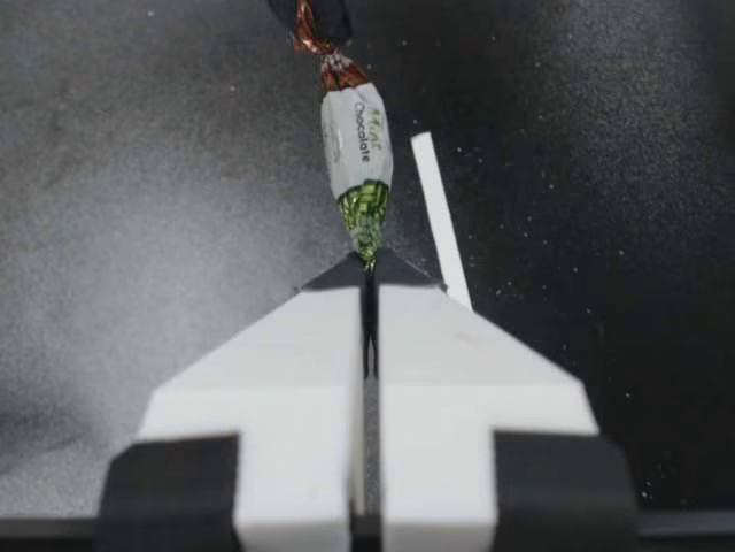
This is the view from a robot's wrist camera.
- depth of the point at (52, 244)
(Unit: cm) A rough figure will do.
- About 38 centimetres.
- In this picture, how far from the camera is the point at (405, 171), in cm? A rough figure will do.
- About 34 centimetres.
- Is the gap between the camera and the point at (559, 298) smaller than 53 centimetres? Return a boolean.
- True
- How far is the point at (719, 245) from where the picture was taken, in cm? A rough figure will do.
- About 30 centimetres.
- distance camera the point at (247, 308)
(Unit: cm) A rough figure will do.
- About 35 centimetres.
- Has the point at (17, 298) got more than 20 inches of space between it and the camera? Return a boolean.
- False
